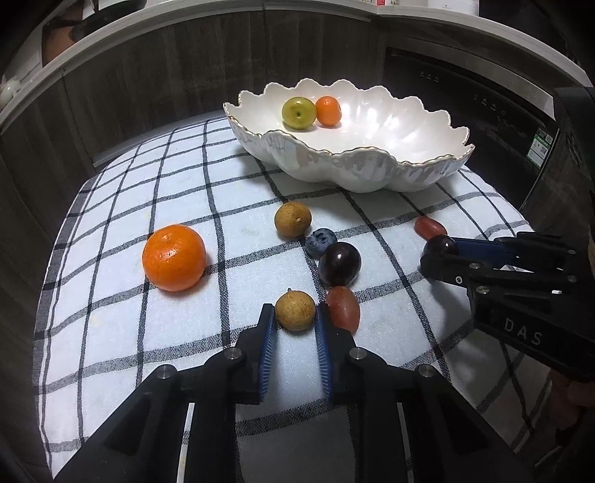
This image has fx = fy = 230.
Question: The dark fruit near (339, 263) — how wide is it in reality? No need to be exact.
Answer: 1 inch.

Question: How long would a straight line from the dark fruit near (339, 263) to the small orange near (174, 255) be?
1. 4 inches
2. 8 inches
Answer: 1. 4 inches

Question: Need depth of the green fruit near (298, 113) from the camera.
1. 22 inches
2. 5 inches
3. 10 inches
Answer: 3. 10 inches

